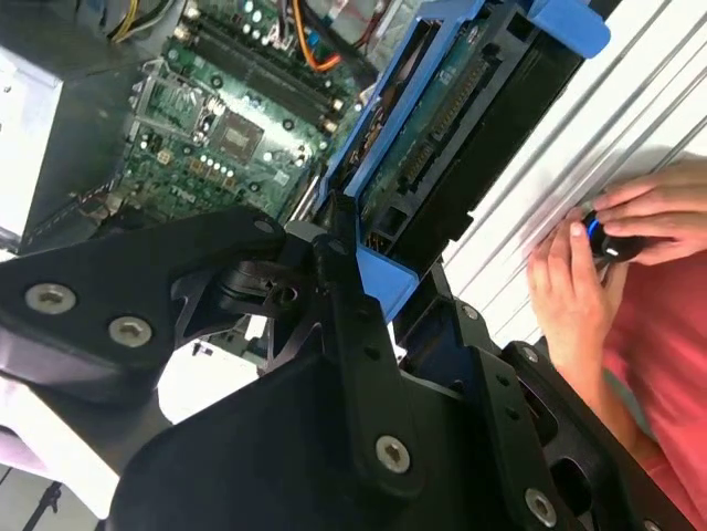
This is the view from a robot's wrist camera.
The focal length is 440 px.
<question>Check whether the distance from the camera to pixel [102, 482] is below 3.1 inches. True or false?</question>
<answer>true</answer>
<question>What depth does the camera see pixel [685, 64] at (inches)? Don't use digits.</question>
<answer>sixteen inches</answer>
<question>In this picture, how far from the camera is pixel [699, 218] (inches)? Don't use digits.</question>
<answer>sixteen inches</answer>
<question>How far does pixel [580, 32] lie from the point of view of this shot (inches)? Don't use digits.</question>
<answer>four inches</answer>
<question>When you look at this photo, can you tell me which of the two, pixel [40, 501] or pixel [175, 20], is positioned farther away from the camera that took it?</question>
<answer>pixel [40, 501]</answer>
